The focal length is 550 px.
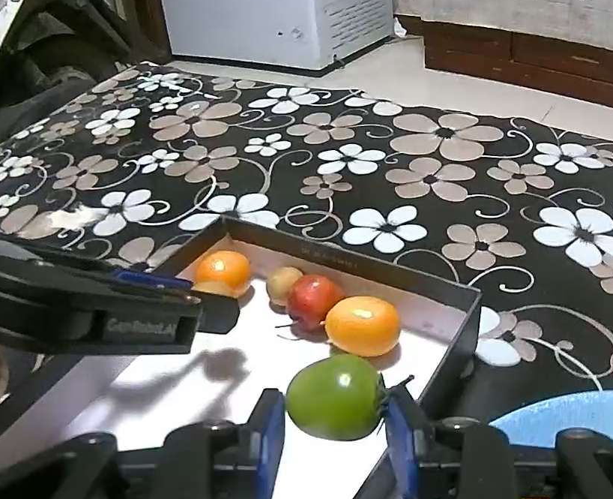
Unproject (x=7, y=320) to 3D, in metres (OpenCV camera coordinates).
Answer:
(-0.081, 0.019, 0.133)

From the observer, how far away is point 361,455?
0.803ft

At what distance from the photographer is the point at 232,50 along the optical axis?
2077 millimetres

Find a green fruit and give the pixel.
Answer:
(336,398)

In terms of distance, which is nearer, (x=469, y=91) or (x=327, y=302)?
(x=327, y=302)

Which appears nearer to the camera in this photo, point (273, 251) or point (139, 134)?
point (273, 251)

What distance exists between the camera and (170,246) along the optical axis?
1.327 ft

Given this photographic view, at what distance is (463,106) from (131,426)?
5.088ft

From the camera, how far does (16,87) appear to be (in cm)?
114.8

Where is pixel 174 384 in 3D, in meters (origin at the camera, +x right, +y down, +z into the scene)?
(-0.073, 0.074, 0.295)

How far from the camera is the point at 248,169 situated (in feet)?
1.586

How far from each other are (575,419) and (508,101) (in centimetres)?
158.0

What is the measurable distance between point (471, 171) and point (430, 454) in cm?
37.7

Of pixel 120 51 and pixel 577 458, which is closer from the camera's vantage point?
pixel 577 458

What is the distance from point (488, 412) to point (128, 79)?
683mm

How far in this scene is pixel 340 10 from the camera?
188.5 centimetres

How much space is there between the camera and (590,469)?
0.238 ft

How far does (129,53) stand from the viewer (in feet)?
4.663
